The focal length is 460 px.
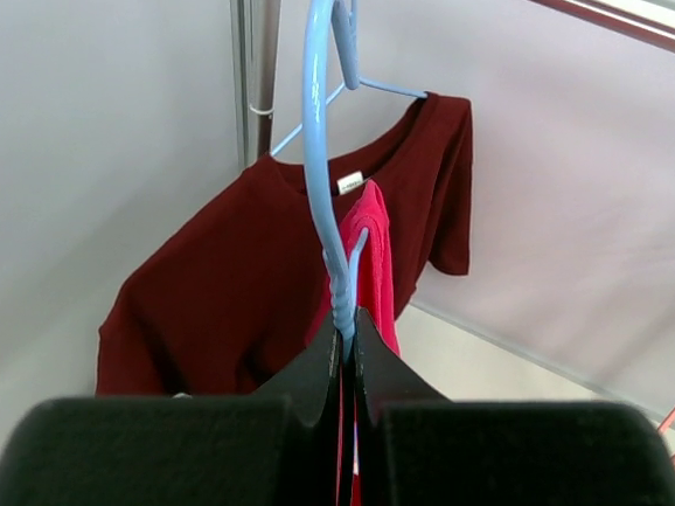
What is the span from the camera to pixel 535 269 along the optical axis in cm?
62.1

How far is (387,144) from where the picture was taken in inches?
16.92

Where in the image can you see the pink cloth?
(375,261)

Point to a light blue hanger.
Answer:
(317, 154)

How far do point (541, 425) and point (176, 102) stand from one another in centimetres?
57.6

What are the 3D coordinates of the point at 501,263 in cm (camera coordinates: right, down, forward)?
(23.4, 1.5, 64.1)

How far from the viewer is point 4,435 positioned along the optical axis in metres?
0.501

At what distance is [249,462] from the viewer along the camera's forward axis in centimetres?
3.2

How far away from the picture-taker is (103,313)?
1.876ft

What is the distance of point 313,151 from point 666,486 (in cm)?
7.9

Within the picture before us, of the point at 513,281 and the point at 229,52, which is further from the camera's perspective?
the point at 513,281

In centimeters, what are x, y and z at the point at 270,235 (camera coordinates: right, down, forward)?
(-5.1, -1.3, 35.1)

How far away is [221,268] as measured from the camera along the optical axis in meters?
0.333

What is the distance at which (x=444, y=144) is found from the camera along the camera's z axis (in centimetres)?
50.3

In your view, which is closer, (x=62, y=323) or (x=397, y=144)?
(x=397, y=144)

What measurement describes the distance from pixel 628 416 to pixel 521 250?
0.624 meters

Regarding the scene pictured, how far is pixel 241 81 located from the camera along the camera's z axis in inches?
24.66

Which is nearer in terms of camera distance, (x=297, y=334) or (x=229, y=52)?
(x=297, y=334)

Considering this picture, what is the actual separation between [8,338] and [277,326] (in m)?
0.261
